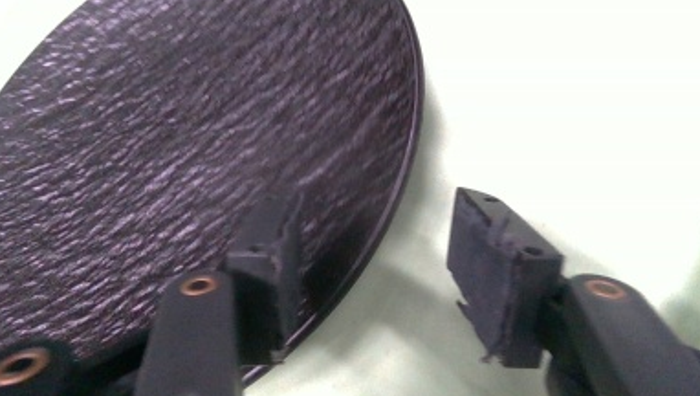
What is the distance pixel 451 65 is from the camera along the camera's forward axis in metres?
0.15

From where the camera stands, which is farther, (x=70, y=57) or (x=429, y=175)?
(x=70, y=57)

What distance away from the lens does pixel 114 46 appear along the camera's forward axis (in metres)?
0.19

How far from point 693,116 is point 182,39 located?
0.20m

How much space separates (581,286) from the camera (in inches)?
2.67

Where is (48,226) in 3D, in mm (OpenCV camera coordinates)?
(-125, 12, 159)

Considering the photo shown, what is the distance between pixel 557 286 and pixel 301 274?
5.7cm

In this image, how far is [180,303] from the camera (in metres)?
0.06

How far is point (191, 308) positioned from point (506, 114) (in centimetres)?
11.4

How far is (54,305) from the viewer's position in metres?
0.14

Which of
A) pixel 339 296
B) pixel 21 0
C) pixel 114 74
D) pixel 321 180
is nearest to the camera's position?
pixel 339 296

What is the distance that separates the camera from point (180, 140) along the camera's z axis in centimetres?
16.0

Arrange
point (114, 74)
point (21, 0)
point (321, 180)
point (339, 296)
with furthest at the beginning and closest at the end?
point (21, 0) > point (114, 74) > point (321, 180) > point (339, 296)

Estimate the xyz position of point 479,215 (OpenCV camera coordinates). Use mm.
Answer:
(27, 4, 86)

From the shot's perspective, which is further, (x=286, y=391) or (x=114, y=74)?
(x=114, y=74)

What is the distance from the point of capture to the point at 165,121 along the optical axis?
167 mm

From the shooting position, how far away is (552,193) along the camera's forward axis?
120mm

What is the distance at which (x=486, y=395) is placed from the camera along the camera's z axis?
0.10 metres

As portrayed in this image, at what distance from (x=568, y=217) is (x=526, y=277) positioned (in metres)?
0.06

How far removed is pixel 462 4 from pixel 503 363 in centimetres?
13.3

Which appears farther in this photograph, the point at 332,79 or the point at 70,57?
the point at 70,57

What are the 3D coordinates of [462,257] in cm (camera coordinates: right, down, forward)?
(2.5, 1.3, 9.0)

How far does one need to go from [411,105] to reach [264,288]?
77 mm
